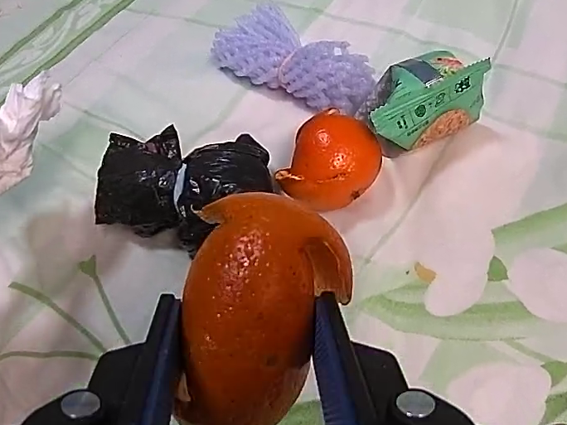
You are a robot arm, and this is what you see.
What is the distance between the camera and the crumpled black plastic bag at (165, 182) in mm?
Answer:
276
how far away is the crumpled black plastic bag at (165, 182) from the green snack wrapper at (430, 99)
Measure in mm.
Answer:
148
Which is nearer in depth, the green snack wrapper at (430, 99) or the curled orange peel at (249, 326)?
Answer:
curled orange peel
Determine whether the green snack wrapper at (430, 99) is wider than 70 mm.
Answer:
No.
